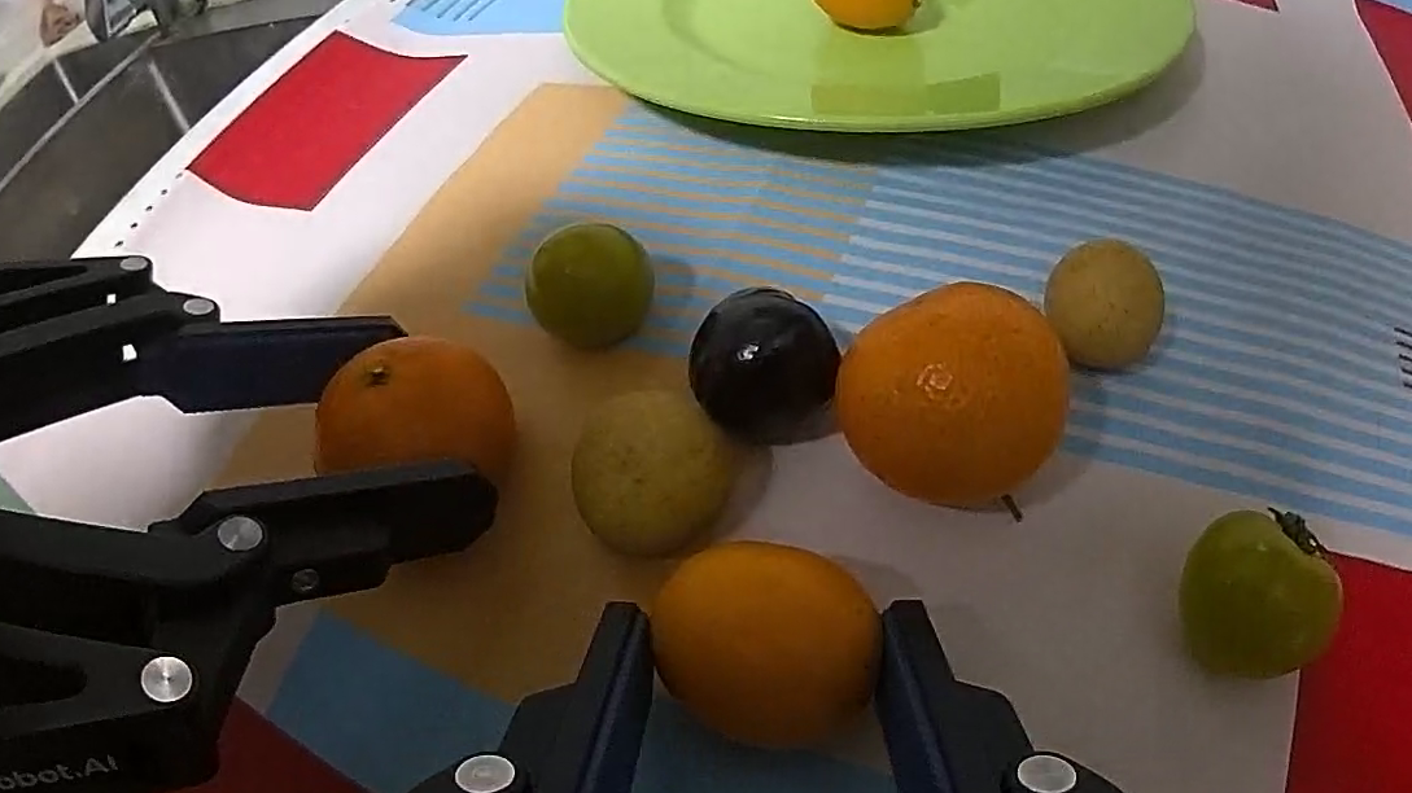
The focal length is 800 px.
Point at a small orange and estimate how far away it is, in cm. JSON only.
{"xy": [768, 640], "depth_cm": 10.4}
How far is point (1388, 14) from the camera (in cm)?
24.7
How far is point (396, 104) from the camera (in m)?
0.264
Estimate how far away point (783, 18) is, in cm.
25.1
